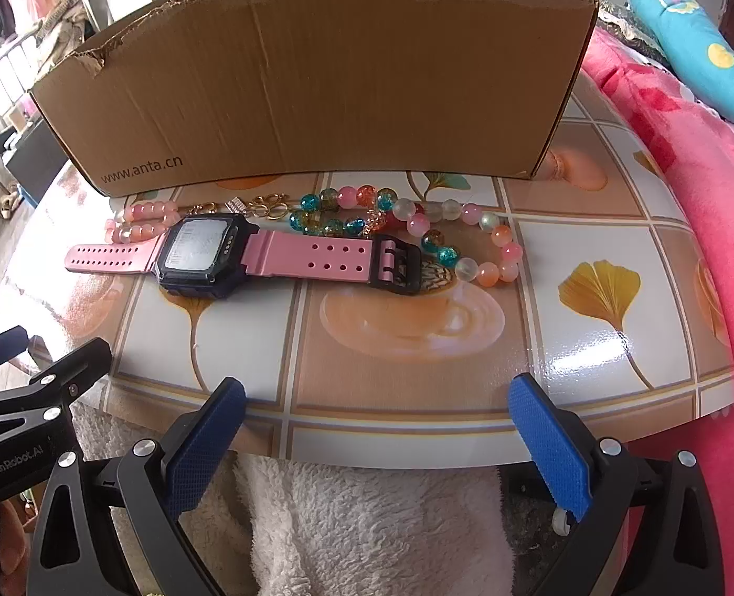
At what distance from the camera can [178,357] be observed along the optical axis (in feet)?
0.426

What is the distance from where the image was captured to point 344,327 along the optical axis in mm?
134

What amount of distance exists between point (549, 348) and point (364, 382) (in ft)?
0.265

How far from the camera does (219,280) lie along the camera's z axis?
132mm

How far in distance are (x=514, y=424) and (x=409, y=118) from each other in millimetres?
146

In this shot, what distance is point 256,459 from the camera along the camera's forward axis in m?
0.125

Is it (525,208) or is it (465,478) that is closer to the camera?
(465,478)

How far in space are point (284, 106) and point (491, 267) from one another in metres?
0.125

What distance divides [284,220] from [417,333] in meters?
0.089

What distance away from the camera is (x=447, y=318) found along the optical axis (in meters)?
0.134

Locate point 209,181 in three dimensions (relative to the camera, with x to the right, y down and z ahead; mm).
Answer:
(-101, -74, 180)

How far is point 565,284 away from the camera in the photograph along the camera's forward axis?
0.137 m

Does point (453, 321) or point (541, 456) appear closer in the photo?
point (541, 456)

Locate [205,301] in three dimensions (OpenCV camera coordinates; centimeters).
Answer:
(-7.8, 0.2, 14.2)

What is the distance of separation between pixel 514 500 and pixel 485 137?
172 mm

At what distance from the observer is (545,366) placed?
121 mm

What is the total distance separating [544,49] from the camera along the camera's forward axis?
3.66 inches

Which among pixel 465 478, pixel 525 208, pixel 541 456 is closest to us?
pixel 541 456

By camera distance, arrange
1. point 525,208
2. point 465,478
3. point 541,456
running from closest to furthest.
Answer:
point 541,456
point 465,478
point 525,208

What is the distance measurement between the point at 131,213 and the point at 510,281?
22.8cm

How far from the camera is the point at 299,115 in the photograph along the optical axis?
0.140m

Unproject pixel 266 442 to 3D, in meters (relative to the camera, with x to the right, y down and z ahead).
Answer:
(-0.039, 0.057, 0.113)
